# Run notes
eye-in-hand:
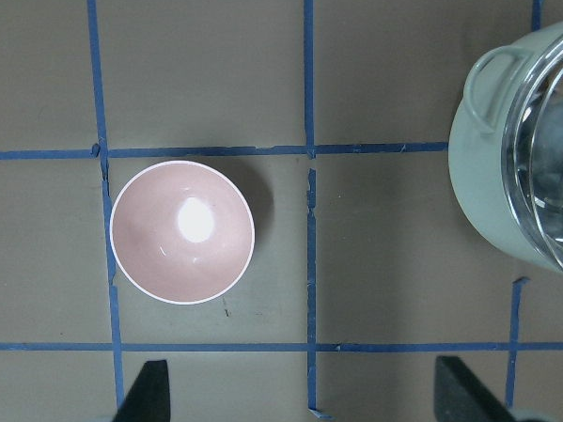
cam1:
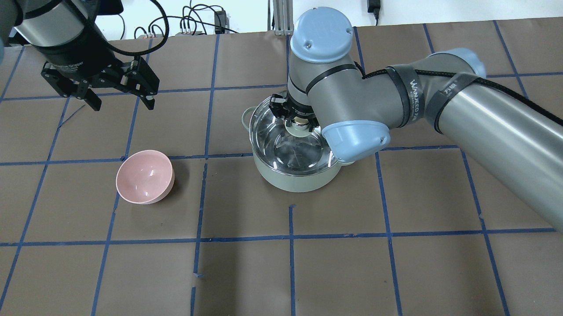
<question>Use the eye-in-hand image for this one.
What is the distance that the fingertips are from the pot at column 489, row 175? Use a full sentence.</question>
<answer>The gap between the jaw tips and the pot at column 489, row 175 is about 30.0 centimeters.</answer>
